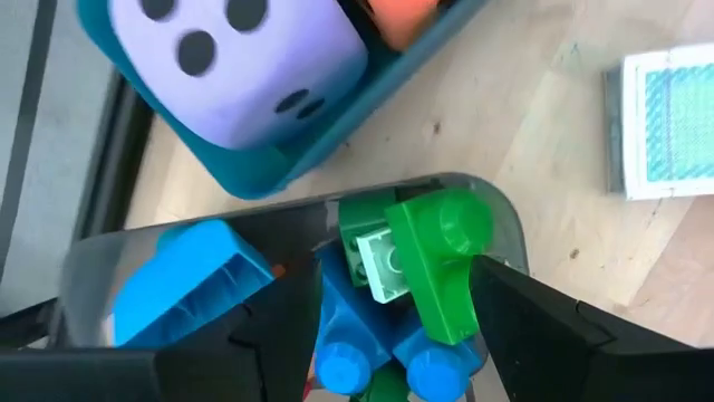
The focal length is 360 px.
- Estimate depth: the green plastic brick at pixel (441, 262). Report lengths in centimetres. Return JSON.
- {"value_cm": 14.4}
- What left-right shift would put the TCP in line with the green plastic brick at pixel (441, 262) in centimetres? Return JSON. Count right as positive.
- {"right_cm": 2.2}
